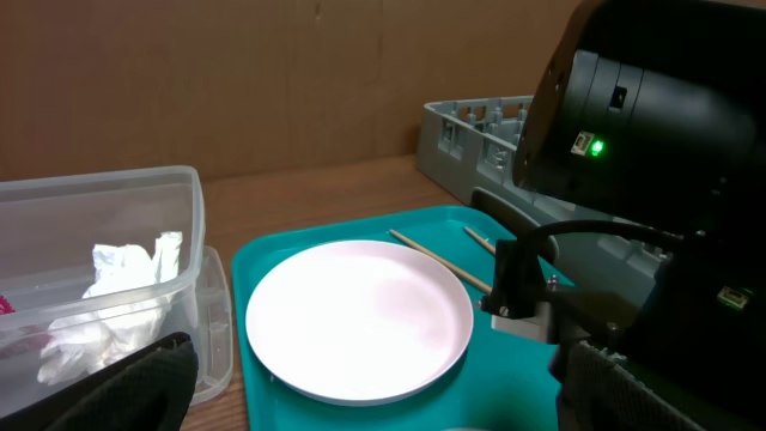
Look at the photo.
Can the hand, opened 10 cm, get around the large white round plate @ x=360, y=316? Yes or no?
no
